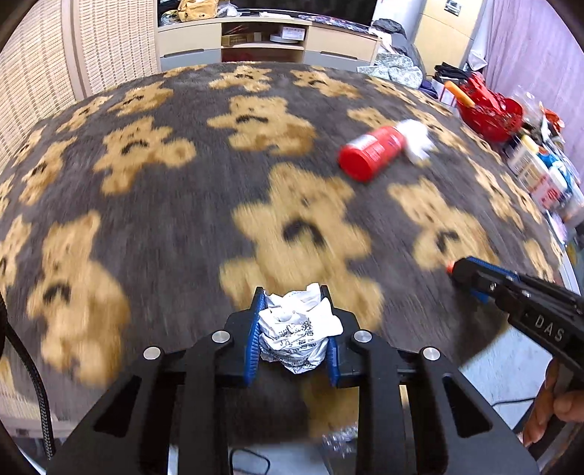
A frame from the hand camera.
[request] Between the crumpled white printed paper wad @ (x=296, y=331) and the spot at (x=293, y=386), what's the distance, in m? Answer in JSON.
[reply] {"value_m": 0.040}
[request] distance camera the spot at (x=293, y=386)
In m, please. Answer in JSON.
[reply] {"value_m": 0.100}
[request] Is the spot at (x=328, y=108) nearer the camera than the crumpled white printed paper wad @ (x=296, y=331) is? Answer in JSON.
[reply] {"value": false}
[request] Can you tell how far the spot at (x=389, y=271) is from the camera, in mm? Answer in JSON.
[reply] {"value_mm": 144}
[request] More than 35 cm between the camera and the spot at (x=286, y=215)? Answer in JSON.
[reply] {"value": false}
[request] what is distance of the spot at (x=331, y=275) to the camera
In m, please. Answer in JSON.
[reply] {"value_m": 0.138}
